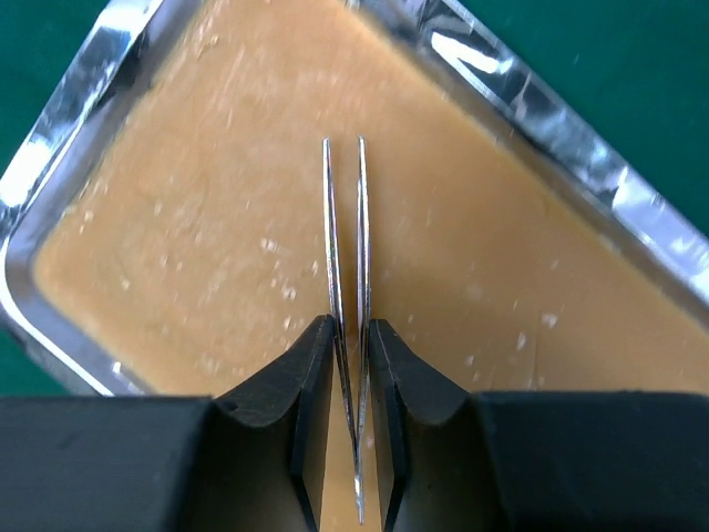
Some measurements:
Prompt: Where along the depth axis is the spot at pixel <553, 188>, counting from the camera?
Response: 139 millimetres

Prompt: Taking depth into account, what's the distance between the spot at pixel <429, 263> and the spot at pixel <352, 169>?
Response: 40 millimetres

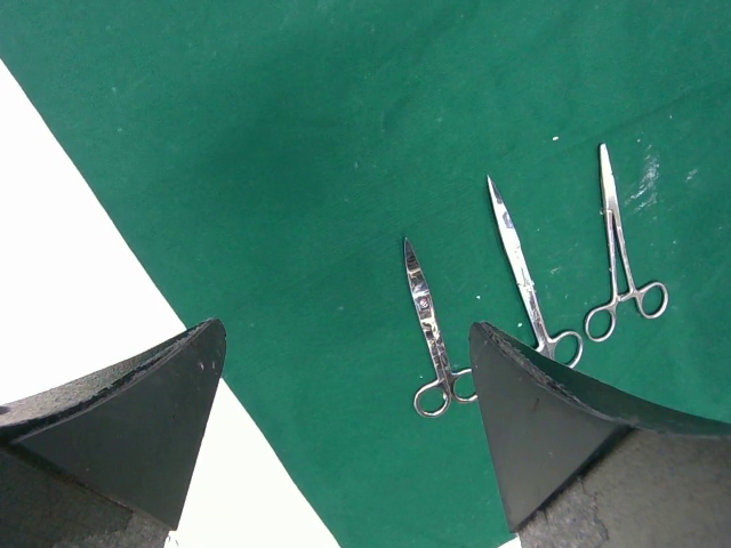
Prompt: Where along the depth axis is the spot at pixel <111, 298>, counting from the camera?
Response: 248 millimetres

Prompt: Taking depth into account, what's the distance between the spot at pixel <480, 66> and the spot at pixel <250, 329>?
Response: 197 millimetres

